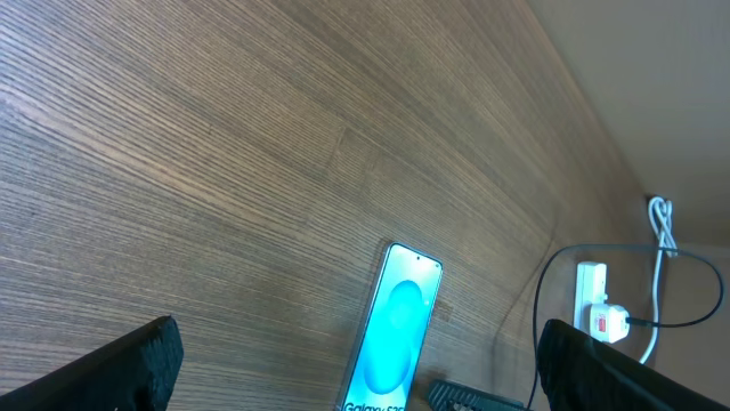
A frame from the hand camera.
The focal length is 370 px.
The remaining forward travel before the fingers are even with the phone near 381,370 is 14 cm.
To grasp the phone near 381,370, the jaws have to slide right.
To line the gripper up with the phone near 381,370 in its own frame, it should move 1 cm right and 18 cm down.
